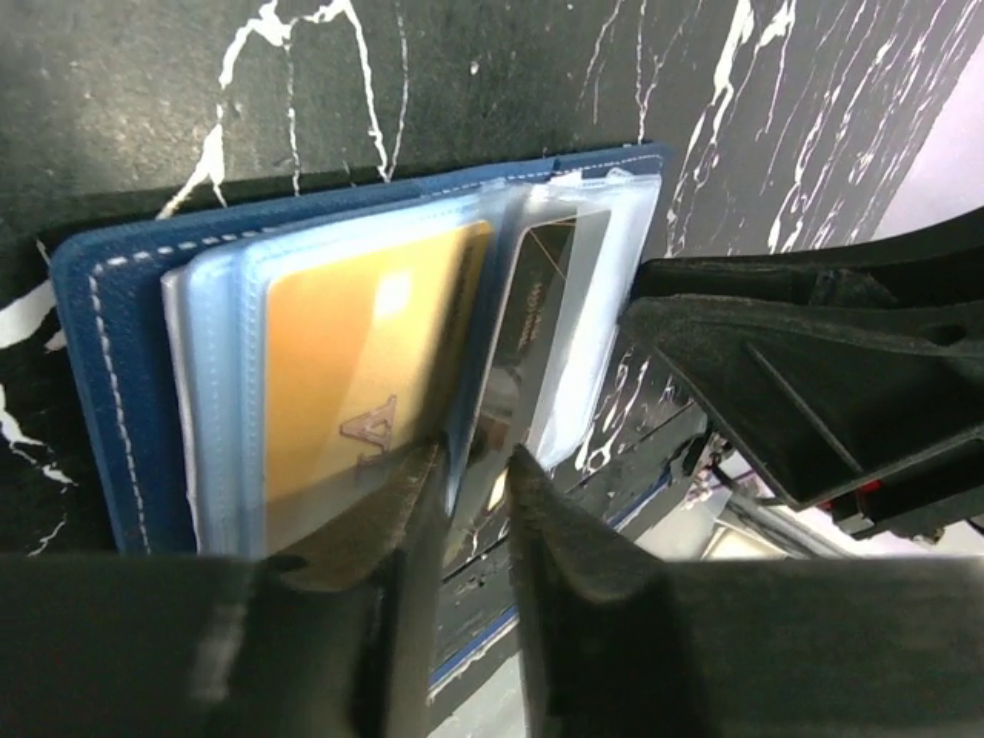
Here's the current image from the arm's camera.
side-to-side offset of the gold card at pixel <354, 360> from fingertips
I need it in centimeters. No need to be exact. Should be 2 cm left.
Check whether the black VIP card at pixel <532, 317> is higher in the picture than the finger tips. Yes.
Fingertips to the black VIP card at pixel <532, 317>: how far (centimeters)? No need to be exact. 4 cm from the fingertips.
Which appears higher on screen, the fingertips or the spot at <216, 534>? The fingertips are higher in the 2D image.
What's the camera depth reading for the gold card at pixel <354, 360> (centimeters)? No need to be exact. It's roughly 11 cm from the lens.
